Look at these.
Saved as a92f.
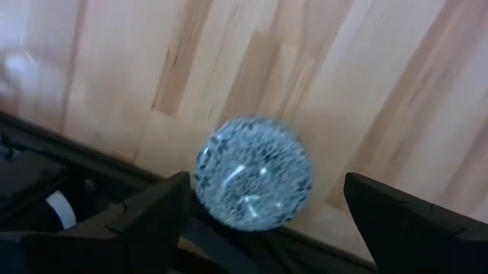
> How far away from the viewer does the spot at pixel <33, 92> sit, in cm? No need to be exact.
16 cm
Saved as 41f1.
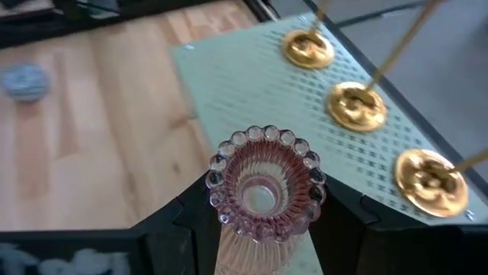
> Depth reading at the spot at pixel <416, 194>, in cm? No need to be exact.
22 cm
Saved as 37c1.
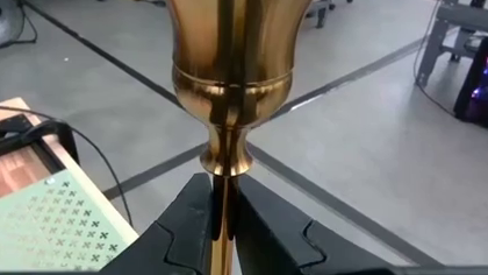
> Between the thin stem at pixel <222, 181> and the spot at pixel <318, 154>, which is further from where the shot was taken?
the spot at pixel <318, 154>
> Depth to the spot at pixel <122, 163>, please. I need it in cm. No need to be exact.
184 cm
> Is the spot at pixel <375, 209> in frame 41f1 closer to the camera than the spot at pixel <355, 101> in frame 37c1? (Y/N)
Y
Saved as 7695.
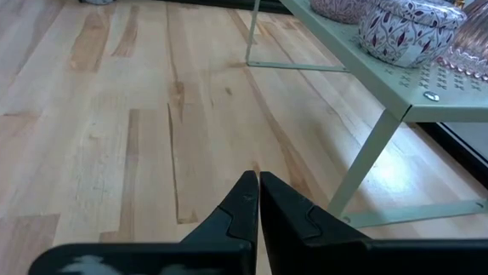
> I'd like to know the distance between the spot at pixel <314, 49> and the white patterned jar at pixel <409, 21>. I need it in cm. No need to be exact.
41 cm
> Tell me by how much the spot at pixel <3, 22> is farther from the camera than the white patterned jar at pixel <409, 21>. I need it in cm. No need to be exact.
23 cm
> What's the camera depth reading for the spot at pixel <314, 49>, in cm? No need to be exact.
57 cm
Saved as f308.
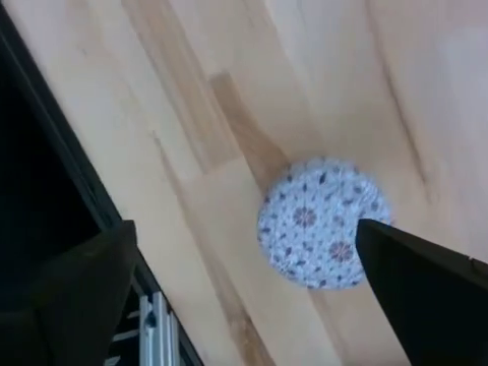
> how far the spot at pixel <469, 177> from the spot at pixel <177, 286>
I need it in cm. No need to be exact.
19 cm
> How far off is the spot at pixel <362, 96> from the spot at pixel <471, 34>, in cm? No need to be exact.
5 cm
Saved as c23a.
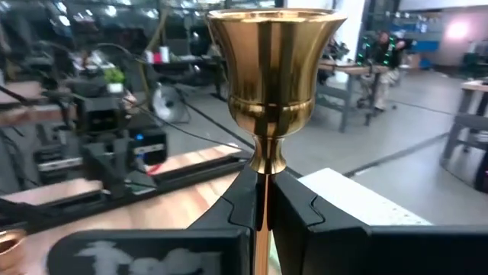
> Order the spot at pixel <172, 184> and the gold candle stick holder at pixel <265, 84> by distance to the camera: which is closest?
the gold candle stick holder at pixel <265, 84>
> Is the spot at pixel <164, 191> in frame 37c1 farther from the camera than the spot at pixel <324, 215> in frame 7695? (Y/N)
Y
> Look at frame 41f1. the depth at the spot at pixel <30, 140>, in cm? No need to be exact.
38 cm
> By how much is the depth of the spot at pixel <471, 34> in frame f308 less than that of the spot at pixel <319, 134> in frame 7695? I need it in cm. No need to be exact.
20 cm
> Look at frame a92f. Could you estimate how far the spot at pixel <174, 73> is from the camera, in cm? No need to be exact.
16 cm
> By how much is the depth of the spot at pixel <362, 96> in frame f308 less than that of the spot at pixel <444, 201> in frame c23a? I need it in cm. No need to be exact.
176 cm
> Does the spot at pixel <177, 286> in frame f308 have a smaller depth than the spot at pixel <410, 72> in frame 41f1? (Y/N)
Y
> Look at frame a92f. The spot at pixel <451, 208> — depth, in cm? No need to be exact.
20 cm
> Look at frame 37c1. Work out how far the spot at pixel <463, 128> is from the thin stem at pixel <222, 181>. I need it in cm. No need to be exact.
253 cm
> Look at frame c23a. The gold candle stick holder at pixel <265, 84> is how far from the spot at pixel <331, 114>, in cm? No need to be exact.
415 cm
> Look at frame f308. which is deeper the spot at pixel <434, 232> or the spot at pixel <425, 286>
the spot at pixel <434, 232>
